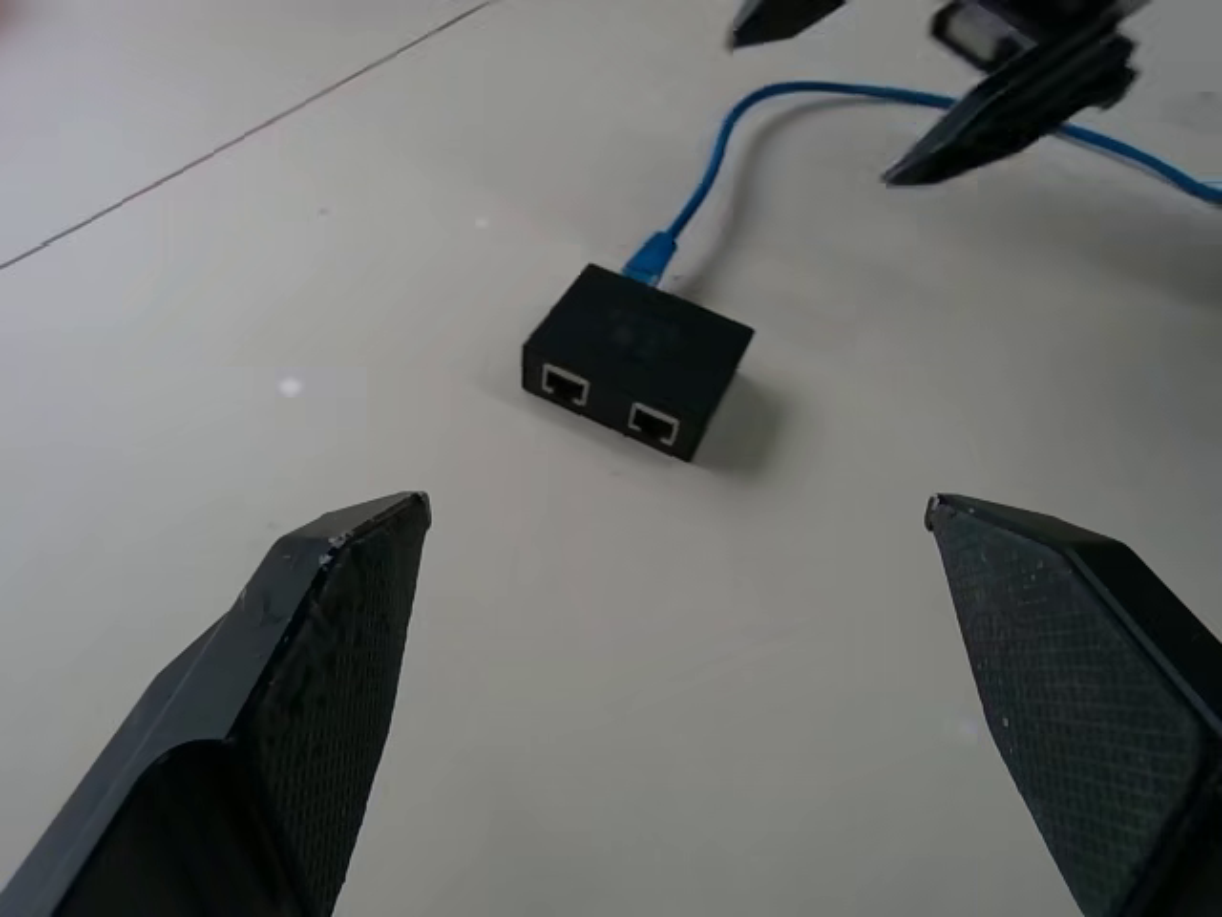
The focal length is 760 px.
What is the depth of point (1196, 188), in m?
0.31
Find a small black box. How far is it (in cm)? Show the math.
Position in the image: (625, 354)
Endpoints: (547, 318), (721, 396)
Apparent size = √((721 − 547)² + (396 − 318)²) = 191 px
Real size ≈ 5.3 cm
Distance from the camera = focal length × real size / apparent size = 760 × 5.3 / 191 = 21.1 cm
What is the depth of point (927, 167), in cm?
21.4
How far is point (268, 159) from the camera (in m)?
0.27
